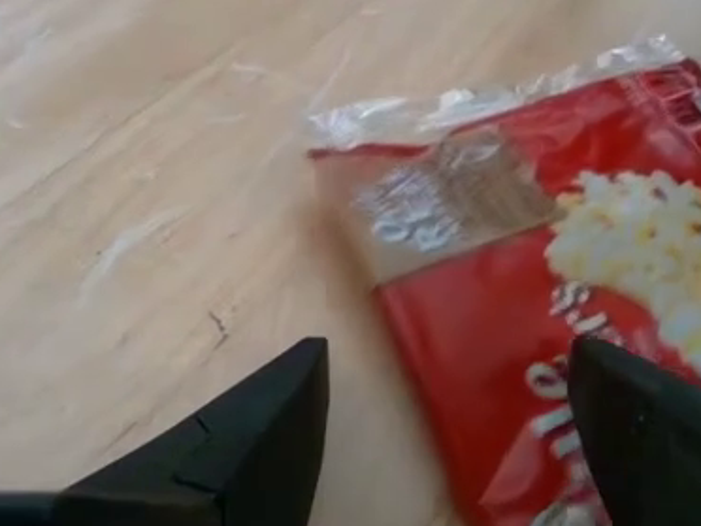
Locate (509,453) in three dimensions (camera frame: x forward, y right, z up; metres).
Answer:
(0.108, 0.029, -0.034)

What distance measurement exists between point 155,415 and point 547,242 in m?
0.081

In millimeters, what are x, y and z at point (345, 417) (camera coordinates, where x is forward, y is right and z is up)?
(110, -1, -28)

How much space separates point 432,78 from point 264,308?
2.74 inches

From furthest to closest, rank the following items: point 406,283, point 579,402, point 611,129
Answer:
point 611,129
point 406,283
point 579,402

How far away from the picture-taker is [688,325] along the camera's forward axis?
0.121 metres

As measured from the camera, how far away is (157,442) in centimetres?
6.9

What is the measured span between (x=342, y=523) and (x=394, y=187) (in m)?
0.064

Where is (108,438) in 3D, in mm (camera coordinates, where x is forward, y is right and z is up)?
(101, -39, -28)

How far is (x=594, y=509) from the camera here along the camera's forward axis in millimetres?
104

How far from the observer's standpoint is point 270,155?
5.01 inches

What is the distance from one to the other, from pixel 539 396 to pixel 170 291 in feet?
0.231

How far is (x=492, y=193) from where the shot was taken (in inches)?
5.03

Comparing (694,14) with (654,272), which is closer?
(654,272)

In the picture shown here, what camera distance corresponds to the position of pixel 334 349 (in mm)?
114

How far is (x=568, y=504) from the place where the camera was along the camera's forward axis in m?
0.104

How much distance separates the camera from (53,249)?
0.112 metres

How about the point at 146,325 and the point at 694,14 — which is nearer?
the point at 146,325

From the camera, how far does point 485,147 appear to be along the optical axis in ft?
0.435

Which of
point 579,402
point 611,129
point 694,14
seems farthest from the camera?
point 694,14

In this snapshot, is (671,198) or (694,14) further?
(694,14)

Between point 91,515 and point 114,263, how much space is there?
7.8 centimetres

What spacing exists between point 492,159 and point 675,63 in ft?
0.207
